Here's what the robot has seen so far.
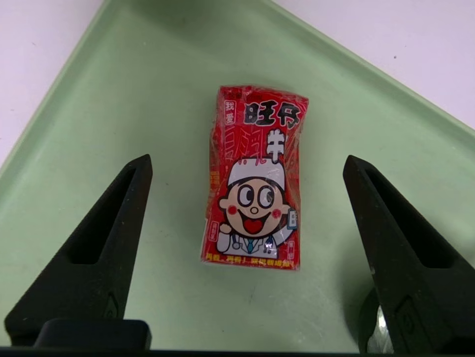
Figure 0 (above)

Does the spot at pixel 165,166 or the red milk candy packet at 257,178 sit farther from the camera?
spot at pixel 165,166

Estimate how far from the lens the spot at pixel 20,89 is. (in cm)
18.4

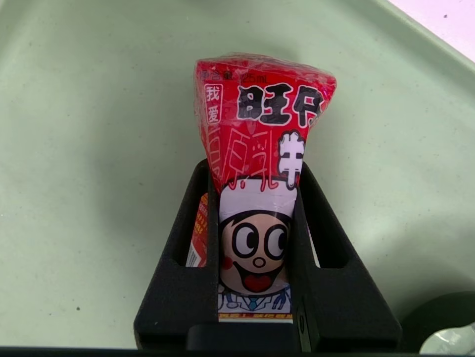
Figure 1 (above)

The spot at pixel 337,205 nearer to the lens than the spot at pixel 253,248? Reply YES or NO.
NO

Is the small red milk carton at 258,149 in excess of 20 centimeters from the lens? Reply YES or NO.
NO

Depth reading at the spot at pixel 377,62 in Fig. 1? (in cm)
13.8

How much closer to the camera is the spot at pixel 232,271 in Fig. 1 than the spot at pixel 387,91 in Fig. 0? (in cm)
9.4

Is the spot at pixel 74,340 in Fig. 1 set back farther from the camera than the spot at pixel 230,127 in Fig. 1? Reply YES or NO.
YES

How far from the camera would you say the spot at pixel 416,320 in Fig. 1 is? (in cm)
14.1

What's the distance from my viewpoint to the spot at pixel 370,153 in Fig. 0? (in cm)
18.9

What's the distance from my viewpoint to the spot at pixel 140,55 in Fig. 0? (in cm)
18.4

